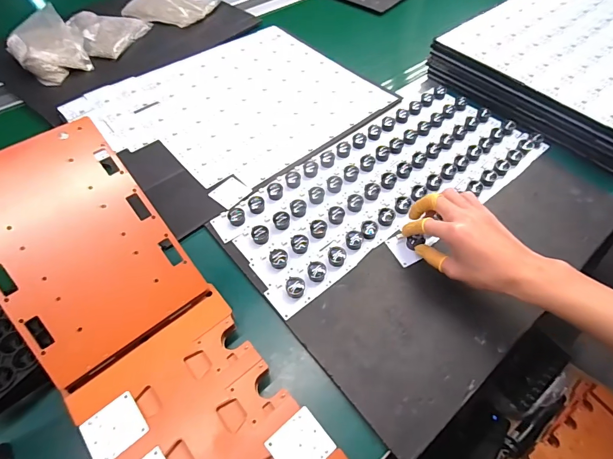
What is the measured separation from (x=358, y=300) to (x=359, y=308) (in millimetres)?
11

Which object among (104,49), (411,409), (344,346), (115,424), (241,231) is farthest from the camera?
(104,49)

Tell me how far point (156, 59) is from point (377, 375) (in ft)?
2.257

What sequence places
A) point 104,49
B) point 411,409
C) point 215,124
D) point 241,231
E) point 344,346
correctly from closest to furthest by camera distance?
1. point 411,409
2. point 344,346
3. point 241,231
4. point 215,124
5. point 104,49

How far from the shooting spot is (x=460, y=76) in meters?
0.636

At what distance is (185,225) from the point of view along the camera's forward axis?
1.595 ft

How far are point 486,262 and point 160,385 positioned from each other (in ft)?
1.148

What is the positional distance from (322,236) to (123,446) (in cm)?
30.4

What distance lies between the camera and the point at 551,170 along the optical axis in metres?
0.549

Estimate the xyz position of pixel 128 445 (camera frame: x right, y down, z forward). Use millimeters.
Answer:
(-158, 193, 323)

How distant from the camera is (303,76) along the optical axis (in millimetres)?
694

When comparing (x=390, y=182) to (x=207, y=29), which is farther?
(x=207, y=29)

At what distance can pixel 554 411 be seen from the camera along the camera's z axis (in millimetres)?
840

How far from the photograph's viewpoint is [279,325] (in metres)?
0.416

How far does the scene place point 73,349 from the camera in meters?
0.341

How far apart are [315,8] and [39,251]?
30.59 inches

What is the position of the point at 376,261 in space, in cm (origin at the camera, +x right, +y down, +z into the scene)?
(8.9, 4.1, 46.2)

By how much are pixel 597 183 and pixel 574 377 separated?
0.601 m

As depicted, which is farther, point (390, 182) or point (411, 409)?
point (390, 182)

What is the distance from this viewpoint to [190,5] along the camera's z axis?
30.98 inches

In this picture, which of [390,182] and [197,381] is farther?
[390,182]

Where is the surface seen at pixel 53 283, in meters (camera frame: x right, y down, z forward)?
(-0.245, 0.053, 0.351)

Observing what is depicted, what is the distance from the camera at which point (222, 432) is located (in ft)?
1.079
